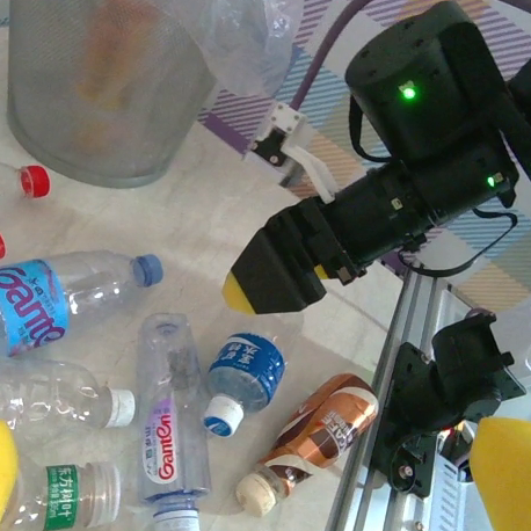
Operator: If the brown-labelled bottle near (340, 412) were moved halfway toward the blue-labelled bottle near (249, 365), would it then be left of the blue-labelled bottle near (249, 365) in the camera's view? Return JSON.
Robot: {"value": "no"}
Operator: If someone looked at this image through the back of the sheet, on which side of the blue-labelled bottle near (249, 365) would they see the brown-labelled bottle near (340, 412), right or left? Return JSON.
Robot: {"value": "left"}
